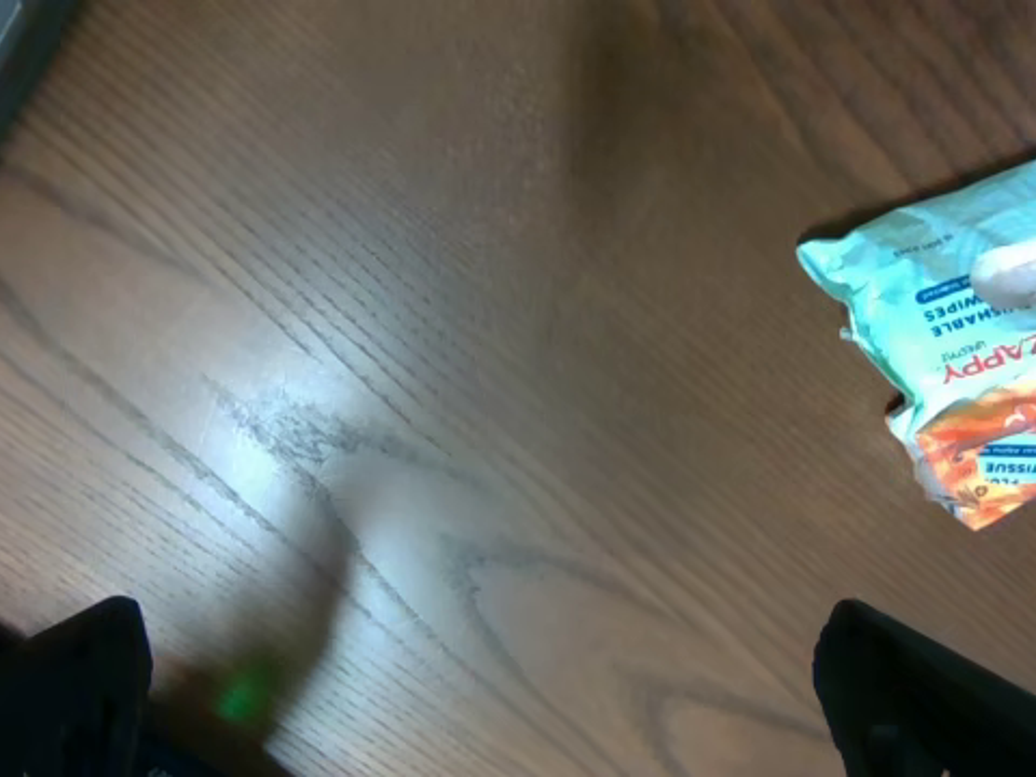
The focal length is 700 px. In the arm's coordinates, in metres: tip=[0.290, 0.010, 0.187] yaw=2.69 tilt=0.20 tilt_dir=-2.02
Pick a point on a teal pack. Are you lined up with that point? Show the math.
Teal pack: pixel (993, 273)
Spot straight below the gripper: (481, 349)
Gap right in the picture ≈ 0.178 m
Gap up in the picture ≈ 0.035 m
Picture right, in the arm's axes = (cos(yaw), sin(yaw)) = (cos(2.69), sin(2.69)) = (-0.900, 0.436)
Picture up, in the arm's axes = (-sin(yaw), cos(yaw)) = (-0.436, -0.900)
Move = gap right · picture right + gap up · picture up = 0.178 · (-0.900, 0.436) + 0.035 · (-0.436, -0.900) = (-0.175, 0.046) m
New position = tip + move = (0.290, 0.010) + (-0.175, 0.046) = (0.115, 0.056) m
Distance to move = √((-0.175)² + 0.046²) = 0.181 m
Lined up (within 0.02 m)? 0.181 ≥ 0.02, so no
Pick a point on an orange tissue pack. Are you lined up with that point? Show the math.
Orange tissue pack: pixel (1024, 432)
Spot straight below the gripper: (481, 349)
Gap right in the picture ≈ 0.202 m
Gap up in the picture ≈ -0.023 m
Picture right, in the arm's axes = (cos(yaw), sin(yaw)) = (cos(2.69), sin(2.69)) = (-0.900, 0.436)
Picture up, in the arm's axes = (-sin(yaw), cos(yaw)) = (-0.436, -0.900)
Move = gap right · picture right + gap up · picture up = 0.202 · (-0.900, 0.436) + (-0.023) · (-0.436, -0.900) = (-0.172, 0.109) m
New position = tip + move = (0.290, 0.010) + (-0.172, 0.109) = (0.118, 0.119) m
Distance to move = √((-0.172)² + 0.109²) = 0.204 m
Lined up (within 0.02 m)? 0.204 ≥ 0.02, so no
